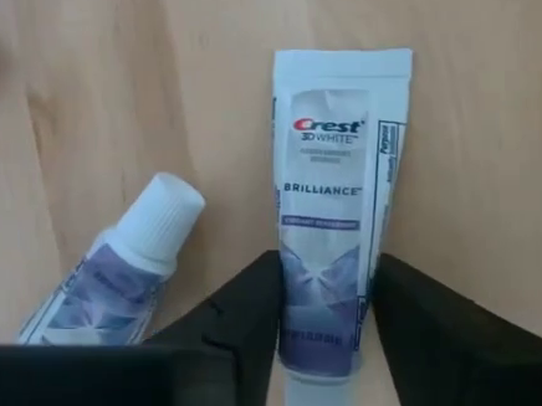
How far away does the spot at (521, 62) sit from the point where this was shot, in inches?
The depth is 3.6 inches.
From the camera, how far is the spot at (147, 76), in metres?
The depth is 0.112 metres.
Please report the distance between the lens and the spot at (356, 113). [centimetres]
It's 8.5 centimetres away.
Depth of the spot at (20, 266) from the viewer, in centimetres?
Maybe 12.4 centimetres.
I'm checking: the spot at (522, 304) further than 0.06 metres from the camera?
yes
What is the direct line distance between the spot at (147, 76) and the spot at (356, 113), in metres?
About 0.061 metres, straight-line.
